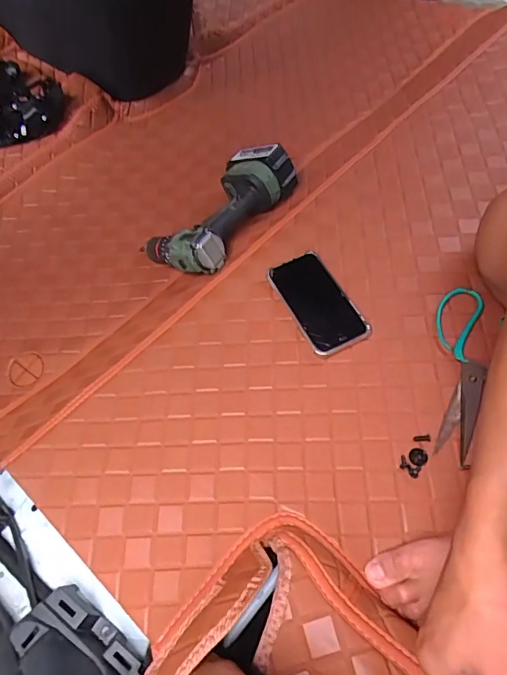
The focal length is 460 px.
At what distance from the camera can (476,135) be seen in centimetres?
73.1

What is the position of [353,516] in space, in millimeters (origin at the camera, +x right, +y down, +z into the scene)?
(104, 187, 482)

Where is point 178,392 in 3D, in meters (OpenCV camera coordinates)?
(-0.092, 0.068, 0.563)

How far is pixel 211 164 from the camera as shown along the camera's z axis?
33.23 inches

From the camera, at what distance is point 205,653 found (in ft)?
1.102

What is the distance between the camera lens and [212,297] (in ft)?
2.065

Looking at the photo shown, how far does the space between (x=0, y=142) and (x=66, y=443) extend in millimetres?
622

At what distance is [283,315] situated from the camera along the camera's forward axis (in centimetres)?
60.2

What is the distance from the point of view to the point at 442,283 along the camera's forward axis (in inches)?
23.62

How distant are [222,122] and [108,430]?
0.681m

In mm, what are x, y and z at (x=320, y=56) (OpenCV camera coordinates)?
(137, -571, 934)

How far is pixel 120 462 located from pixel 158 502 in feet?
0.215

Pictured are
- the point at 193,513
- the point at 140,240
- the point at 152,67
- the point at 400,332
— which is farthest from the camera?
the point at 152,67

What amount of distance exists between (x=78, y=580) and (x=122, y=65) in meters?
0.937

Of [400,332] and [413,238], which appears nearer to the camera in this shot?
[400,332]

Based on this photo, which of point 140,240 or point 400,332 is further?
point 140,240

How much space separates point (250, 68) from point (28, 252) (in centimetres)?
55.5

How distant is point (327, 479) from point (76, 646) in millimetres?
301

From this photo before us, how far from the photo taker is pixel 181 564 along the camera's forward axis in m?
0.467

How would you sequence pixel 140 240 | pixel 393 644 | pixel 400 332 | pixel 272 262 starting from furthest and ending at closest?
1. pixel 140 240
2. pixel 272 262
3. pixel 400 332
4. pixel 393 644

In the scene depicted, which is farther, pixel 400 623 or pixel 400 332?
pixel 400 332

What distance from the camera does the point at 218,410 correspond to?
54.7 centimetres

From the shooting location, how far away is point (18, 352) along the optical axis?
691 millimetres
